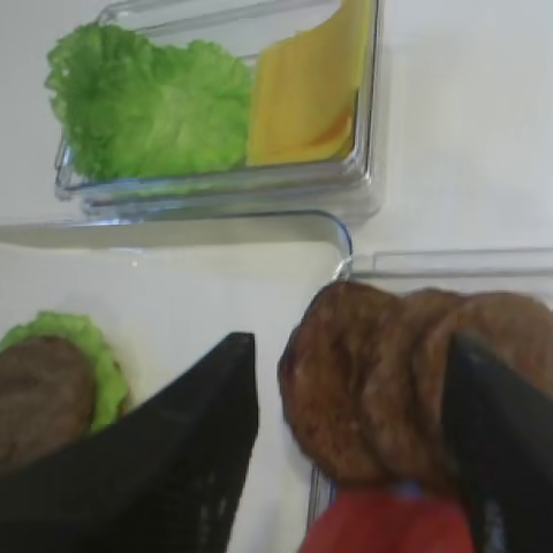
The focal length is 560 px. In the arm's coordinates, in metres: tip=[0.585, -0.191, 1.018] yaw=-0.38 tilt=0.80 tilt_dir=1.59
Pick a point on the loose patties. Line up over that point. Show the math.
Loose patties: pixel (431, 380)
Where the gripper would land: (484, 424)
Error right in the image ≈ -0.013 m
Error up in the image ≈ 0.015 m
Image right, in the arm's axes = (cos(yaw), sin(yaw)) = (cos(-0.38), sin(-0.38)) = (0.929, -0.371)
Image up, in the arm's axes = (-sin(yaw), cos(yaw)) = (0.371, 0.929)
Move = error right × image right + error up × image up = -0.013 × (0.929, -0.371) + 0.015 × (0.371, 0.929) = (-0.007, 0.019) m
Target = tip + move = (0.585, -0.191) + (-0.007, 0.019) = (0.578, -0.172) m
Length of the move = √((-0.007)² + 0.019²) = 0.02025 m
Lined up already (within 0.02 m)? 0.02025 ≥ 0.02, so no
